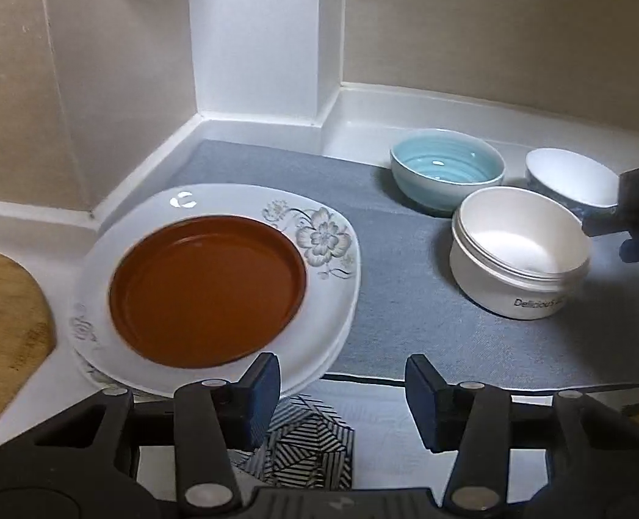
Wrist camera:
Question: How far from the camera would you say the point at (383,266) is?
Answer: 38.6 centimeters.

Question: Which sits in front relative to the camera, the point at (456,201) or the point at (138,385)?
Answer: The point at (138,385).

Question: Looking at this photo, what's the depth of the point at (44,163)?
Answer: 33.1 centimeters.

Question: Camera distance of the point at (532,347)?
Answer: 31.8 centimeters.

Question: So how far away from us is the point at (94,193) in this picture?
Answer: 35.8 centimeters.

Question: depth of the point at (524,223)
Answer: 40.1 centimeters.

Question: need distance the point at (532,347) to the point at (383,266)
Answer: 14.3 centimeters.

